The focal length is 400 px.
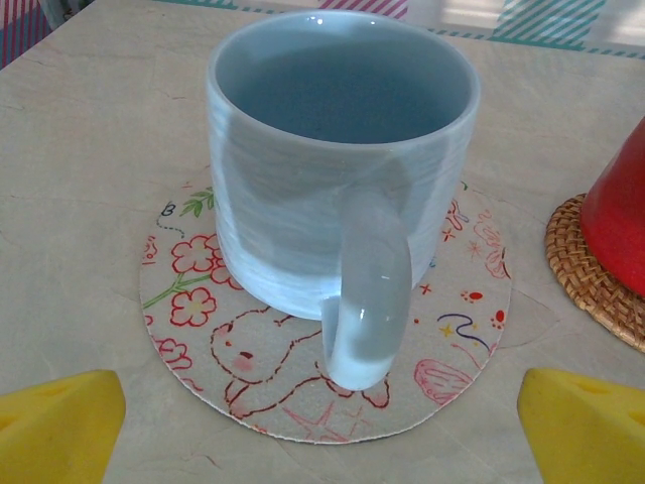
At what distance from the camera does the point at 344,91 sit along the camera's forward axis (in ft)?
0.545

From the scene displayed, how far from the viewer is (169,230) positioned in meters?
0.194

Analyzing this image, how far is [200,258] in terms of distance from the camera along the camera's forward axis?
0.185 metres

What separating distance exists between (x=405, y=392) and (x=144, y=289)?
0.117m

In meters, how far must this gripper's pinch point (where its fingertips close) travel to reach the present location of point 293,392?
0.059

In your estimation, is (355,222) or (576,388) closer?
(576,388)

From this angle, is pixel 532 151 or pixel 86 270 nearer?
pixel 86 270

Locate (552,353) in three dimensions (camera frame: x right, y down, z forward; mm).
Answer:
(99, 46, 165)

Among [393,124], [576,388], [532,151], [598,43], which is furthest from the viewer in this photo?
[598,43]

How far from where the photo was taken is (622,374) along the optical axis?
16.1 cm

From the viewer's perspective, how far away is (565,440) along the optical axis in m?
0.077

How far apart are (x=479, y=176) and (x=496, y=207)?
0.99 inches

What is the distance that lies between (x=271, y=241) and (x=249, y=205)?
0.57 inches

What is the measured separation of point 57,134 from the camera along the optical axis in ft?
0.783

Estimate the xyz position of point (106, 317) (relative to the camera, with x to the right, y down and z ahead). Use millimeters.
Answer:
(-88, 31, 164)

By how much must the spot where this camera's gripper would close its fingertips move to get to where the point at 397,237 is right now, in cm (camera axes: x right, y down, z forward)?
(2.0, -3.7, 0.8)

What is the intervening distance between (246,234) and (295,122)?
0.063 metres

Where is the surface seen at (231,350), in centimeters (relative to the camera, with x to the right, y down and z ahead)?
(-3.4, 4.3, 15.7)

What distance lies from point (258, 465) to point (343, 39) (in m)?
0.160

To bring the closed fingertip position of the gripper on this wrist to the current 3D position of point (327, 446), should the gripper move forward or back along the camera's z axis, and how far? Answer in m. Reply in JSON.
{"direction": "forward", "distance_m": 0.045}

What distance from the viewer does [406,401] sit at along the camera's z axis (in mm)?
148

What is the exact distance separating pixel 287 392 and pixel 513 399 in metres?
0.087

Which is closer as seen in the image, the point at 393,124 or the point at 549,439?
the point at 549,439

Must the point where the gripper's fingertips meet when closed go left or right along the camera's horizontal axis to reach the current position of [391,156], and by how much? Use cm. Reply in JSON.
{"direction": "right", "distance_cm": 1.9}

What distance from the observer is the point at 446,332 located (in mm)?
167

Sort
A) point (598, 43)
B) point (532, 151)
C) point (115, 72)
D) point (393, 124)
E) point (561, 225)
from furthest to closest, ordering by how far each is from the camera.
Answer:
point (598, 43) > point (115, 72) > point (532, 151) > point (561, 225) > point (393, 124)

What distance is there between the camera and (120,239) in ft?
0.625
